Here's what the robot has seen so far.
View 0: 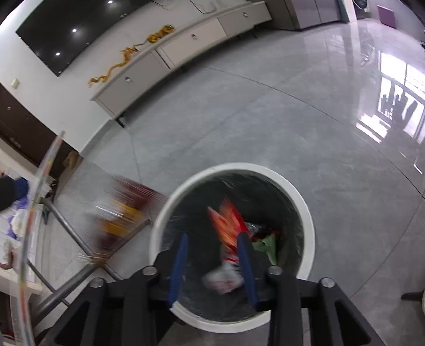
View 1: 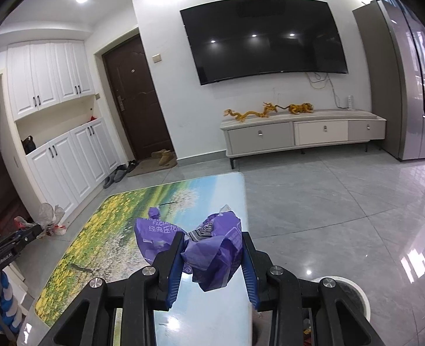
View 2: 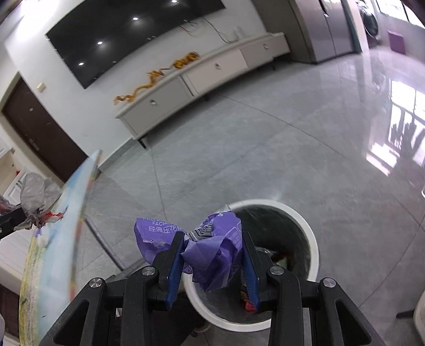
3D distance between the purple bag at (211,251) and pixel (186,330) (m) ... 0.4
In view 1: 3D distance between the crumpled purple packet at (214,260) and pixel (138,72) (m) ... 2.8
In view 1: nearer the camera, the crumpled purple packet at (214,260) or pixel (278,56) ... crumpled purple packet at (214,260)
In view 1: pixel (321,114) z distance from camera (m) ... 1.4
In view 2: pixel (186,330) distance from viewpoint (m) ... 0.3
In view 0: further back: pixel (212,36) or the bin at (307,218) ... pixel (212,36)
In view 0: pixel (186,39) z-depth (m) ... 1.2
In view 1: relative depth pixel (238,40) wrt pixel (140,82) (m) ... -0.9
